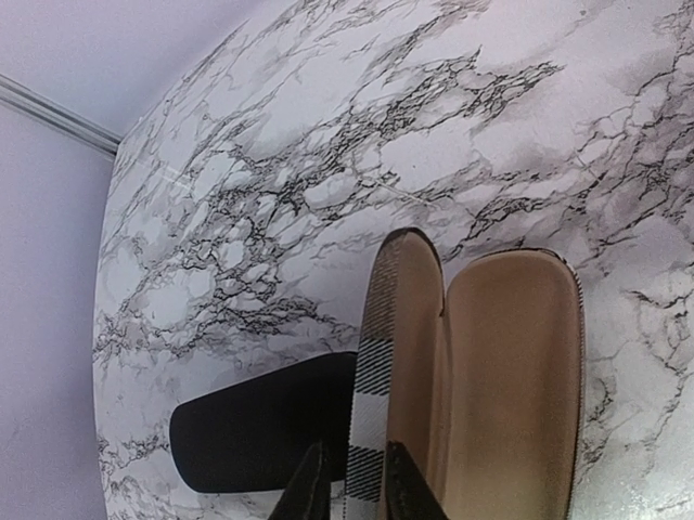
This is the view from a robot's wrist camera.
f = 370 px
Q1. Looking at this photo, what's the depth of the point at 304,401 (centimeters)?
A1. About 16.3 cm.

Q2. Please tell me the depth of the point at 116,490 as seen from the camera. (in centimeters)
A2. About 29.3 cm.

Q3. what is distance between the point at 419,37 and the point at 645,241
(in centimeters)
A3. About 20.4 cm.

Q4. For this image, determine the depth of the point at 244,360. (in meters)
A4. About 0.233 m.

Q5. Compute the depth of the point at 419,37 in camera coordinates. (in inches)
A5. About 9.1 in.

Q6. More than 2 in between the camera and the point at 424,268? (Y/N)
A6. Y.

